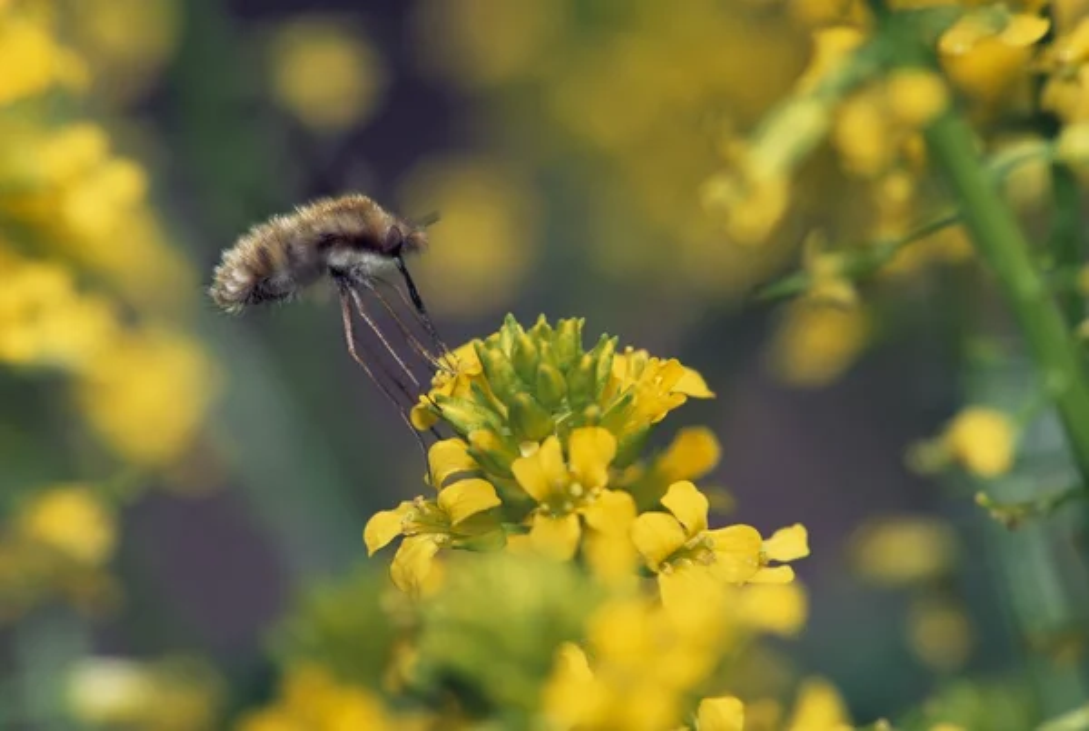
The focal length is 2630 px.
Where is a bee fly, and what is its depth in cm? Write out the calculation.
Position in the image: (340, 260)
Opposite edges: (249, 231), (447, 349)
Size in pixels = √((447 - 249)² + (349 - 231)²) = 230 px
True size ≈ 1.2 cm
Distance = focal length × true size / size in pixels = 2630 × 1.2 / 230 = 13.7 cm
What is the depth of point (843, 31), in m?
0.129
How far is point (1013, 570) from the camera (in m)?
0.149
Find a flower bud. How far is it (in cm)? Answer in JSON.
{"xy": [467, 414], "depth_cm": 11.4}
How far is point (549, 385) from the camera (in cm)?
11.3
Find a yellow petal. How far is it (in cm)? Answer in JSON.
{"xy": [688, 456], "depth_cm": 11.4}
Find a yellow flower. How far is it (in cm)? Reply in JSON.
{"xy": [710, 548], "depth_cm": 11.1}
